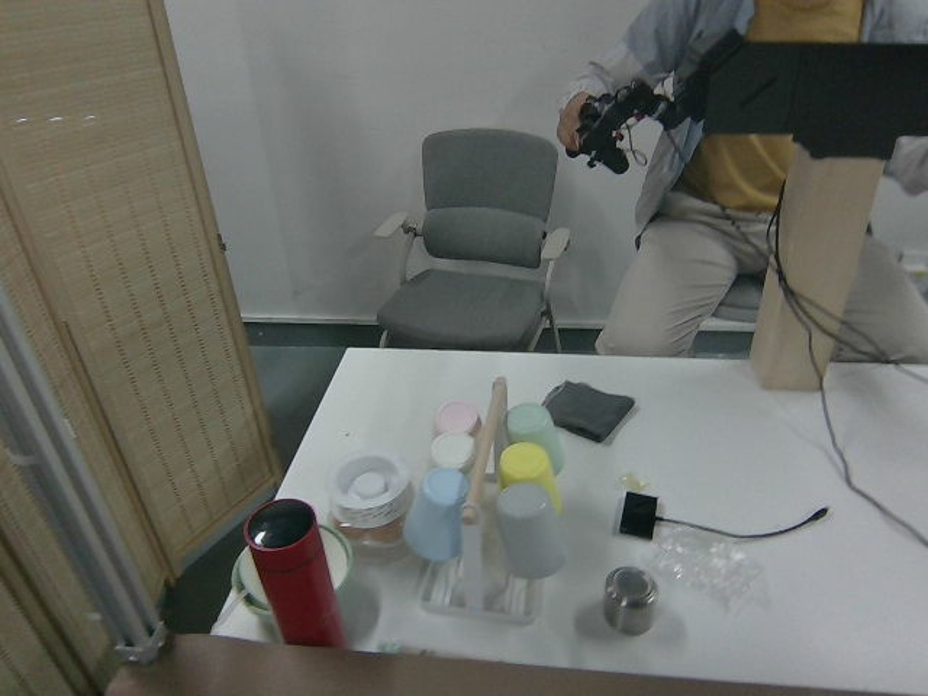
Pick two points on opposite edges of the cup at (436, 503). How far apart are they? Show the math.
True size: about 9.7 cm
Endpoints: (429, 560), (441, 468)
Apparent size = sqrt((441 - 429)^2 + (560 - 468)^2) = 93 px
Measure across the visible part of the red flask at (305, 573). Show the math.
True size: about 6.2 cm
Endpoints: (263, 585), (329, 568)
Apparent size = sqrt((329 - 263)^2 + (585 - 568)^2) = 68 px
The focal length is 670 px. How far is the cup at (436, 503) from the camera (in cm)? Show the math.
Depth = focal length * true size / apparent size = 670 * 9.7 / 93 = 69.9 cm
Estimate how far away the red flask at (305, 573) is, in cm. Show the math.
Depth = focal length * true size / apparent size = 670 * 6.2 / 68 = 61.1 cm
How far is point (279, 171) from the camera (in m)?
2.26
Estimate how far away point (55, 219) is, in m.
1.12
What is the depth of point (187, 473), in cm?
152.5
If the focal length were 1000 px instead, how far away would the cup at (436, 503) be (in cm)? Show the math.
Depth = focal length * true size / apparent size = 1000 * 9.7 / 93 = 104.3 cm
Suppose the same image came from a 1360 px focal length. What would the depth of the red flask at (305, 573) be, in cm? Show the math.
Depth = focal length * true size / apparent size = 1360 * 6.2 / 68 = 124.0 cm
